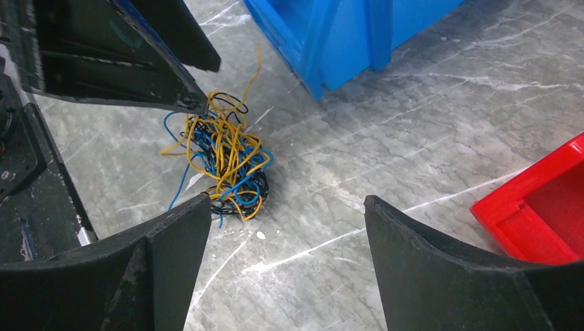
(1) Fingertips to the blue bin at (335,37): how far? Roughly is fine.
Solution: 0.12 m
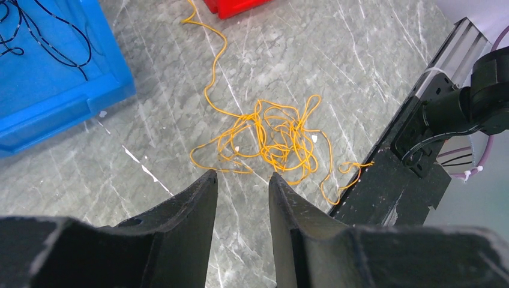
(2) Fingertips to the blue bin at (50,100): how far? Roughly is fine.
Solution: 0.17 m
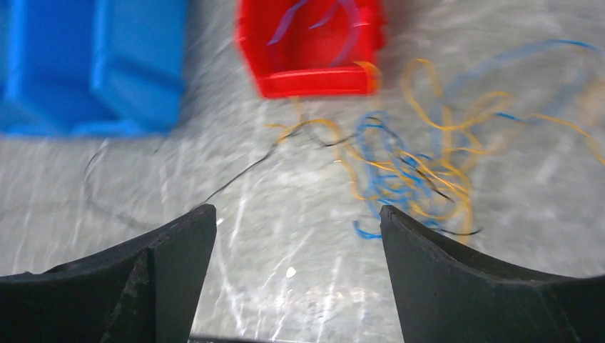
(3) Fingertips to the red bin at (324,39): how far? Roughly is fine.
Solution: 0.23 m
